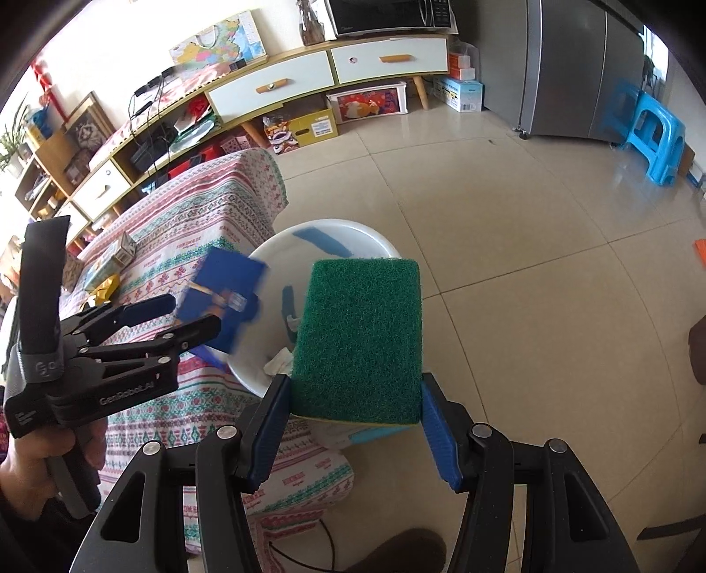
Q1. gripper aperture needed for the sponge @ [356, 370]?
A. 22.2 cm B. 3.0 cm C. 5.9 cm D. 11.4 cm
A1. C

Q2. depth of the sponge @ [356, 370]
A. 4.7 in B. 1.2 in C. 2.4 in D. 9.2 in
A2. A

